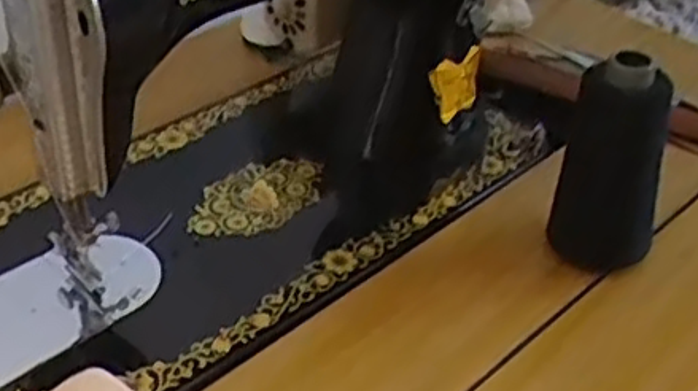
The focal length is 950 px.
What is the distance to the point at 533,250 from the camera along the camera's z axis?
527mm

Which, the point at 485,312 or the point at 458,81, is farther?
the point at 458,81

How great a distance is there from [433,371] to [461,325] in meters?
0.03

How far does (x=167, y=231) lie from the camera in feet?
1.70

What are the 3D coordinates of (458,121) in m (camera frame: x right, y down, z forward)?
(0.072, -0.048, 0.621)

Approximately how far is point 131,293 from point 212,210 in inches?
2.84

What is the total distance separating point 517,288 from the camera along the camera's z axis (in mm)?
510

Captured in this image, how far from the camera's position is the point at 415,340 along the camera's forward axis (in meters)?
0.48

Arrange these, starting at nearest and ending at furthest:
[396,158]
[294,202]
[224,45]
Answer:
[294,202]
[396,158]
[224,45]

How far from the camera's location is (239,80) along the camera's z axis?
69.6cm

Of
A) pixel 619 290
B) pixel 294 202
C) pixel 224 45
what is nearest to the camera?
pixel 619 290

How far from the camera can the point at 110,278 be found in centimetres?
50.0

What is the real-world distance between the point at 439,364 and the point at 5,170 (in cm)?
28.6

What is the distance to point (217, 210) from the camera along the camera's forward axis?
54.5cm

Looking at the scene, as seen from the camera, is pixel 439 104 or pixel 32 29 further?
pixel 439 104

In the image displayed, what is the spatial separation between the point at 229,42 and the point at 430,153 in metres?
0.17

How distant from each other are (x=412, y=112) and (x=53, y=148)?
23.1 centimetres

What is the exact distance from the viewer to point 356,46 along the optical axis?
0.57m

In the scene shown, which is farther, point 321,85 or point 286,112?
point 286,112

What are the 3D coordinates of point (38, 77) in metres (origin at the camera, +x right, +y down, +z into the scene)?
(-0.130, -0.050, 0.407)

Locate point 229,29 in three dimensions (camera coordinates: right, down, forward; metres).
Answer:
(-0.084, -0.117, 0.677)

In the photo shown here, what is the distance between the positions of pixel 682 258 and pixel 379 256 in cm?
16.5

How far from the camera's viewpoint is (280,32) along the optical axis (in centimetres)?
61.8
